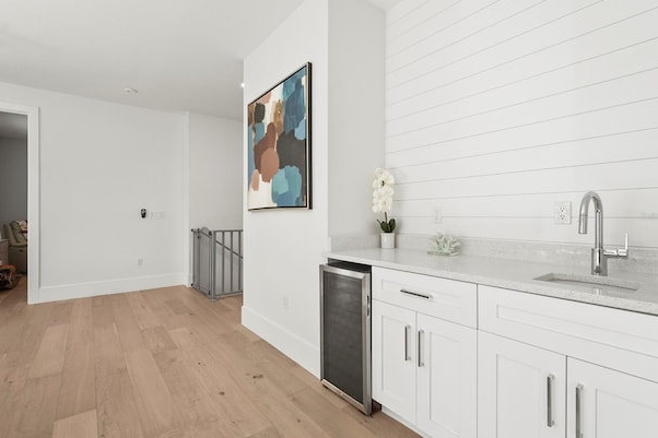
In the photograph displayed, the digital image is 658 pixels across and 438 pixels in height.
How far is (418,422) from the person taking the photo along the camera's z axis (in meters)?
1.62

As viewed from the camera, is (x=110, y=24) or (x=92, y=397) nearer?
(x=92, y=397)

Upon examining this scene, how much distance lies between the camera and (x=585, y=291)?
3.63 feet

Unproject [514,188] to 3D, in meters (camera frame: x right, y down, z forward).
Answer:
(1.02, -0.17, 1.85)

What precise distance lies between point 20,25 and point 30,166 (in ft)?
6.51

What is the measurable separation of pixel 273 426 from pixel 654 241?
6.43 ft

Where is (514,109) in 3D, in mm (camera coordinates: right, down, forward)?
(1013, -598, 1846)

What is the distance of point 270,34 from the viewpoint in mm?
2862

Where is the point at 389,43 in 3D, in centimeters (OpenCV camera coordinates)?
(46, -133, 255)

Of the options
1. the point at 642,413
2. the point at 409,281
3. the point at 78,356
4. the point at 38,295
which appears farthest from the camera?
the point at 38,295

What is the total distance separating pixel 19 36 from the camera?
2.90 metres

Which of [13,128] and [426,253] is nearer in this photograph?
[426,253]

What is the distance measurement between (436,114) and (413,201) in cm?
60

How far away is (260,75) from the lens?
304cm

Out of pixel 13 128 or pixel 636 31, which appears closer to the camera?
pixel 636 31

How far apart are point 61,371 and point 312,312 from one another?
181 cm

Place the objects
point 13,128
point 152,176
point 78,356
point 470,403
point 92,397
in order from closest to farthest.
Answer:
point 470,403 < point 92,397 < point 78,356 < point 152,176 < point 13,128

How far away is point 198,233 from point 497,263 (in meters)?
4.26

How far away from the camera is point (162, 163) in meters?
5.06

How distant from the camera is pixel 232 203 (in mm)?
5429

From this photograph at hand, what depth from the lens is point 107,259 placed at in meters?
4.64

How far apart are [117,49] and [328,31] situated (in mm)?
2170

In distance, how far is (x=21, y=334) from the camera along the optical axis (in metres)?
3.11
